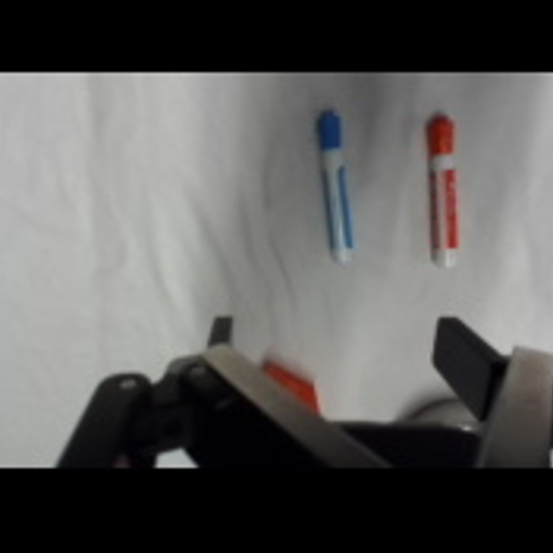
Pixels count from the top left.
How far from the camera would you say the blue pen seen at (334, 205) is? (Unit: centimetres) Roughly 32.2 cm.
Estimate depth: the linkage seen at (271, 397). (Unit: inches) 3.5 in, roughly.
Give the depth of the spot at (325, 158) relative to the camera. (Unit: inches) It's 12.4 in away.
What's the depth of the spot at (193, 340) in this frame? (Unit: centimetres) Looks like 36.7 cm.
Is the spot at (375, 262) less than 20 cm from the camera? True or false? false
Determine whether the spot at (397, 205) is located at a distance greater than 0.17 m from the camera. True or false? true
